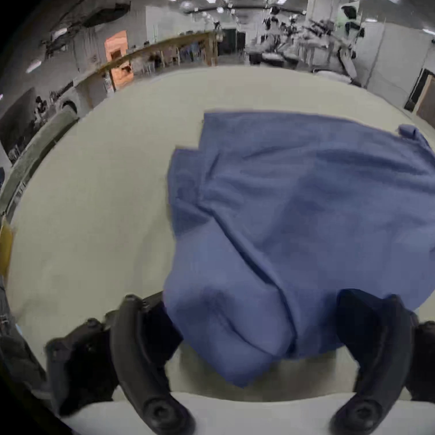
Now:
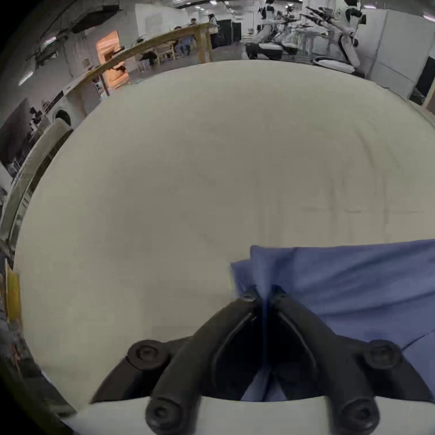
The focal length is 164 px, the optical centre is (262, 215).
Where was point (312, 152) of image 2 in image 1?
[305, 111]
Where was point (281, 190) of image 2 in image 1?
[281, 124]
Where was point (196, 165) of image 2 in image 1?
[214, 111]
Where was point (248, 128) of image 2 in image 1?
[256, 96]
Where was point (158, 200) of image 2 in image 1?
[181, 127]
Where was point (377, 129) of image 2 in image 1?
[362, 111]
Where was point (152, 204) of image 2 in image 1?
[176, 129]
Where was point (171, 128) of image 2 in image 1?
[191, 95]
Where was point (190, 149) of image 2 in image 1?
[209, 104]
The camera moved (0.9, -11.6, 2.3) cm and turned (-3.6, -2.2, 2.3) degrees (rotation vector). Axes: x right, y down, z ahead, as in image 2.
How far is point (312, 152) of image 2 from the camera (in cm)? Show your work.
In image 1: (305, 111)
Lens distortion: too large to triangulate
Depth ≈ 21.2 cm
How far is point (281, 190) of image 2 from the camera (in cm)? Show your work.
In image 1: (281, 124)
Lens distortion: too large to triangulate
Depth ≈ 17.7 cm
